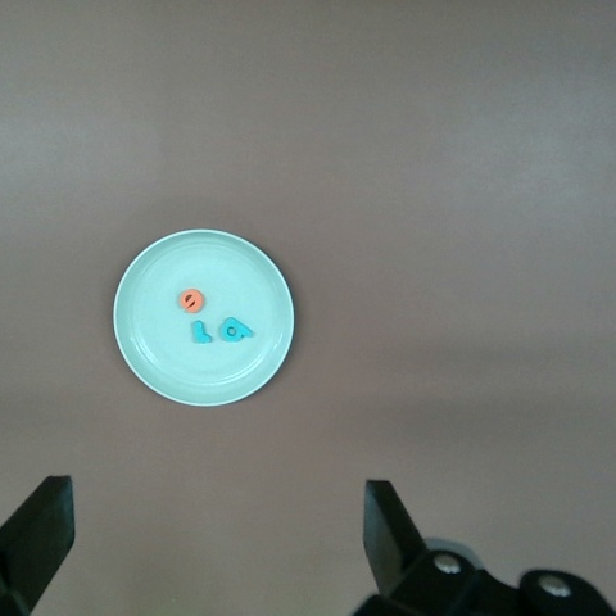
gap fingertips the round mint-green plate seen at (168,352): 42 centimeters.
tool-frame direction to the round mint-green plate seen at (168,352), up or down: Down.
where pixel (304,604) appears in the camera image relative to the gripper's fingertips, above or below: Below.
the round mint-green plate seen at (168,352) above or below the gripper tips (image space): Above.
